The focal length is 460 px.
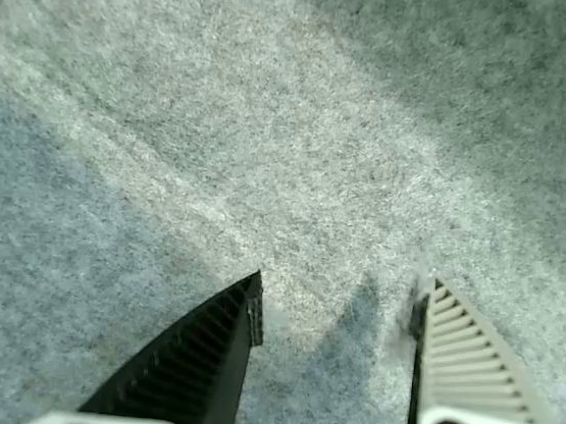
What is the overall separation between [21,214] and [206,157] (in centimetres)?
5.8

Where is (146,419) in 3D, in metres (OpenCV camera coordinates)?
(-0.023, 0.035, 0.077)

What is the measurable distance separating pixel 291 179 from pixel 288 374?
0.068 m

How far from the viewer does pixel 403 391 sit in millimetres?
164

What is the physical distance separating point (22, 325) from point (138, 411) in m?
0.089

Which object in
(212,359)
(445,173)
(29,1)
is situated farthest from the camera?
(445,173)

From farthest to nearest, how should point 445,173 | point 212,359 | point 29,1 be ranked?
point 445,173 > point 29,1 > point 212,359

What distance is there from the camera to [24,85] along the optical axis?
13.2cm

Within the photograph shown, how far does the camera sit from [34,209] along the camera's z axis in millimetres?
139

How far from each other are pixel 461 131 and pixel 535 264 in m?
0.054

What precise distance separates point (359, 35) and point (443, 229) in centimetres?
6.7

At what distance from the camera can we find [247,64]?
0.443 ft

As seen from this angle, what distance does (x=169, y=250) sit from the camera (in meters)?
0.145

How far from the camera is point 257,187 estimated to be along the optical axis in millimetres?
143

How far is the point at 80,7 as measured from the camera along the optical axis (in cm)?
12.8

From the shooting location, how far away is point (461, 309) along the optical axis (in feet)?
0.353

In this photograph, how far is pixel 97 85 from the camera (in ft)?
0.437

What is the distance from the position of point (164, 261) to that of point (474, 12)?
12.0cm

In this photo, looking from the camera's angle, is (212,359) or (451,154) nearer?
(212,359)

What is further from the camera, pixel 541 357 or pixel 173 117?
pixel 541 357

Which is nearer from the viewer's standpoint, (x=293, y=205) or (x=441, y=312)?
(x=441, y=312)

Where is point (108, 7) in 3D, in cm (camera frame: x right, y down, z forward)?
(-4.8, -5.6, 12.9)

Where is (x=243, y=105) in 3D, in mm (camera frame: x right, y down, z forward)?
(-12, -32, 137)
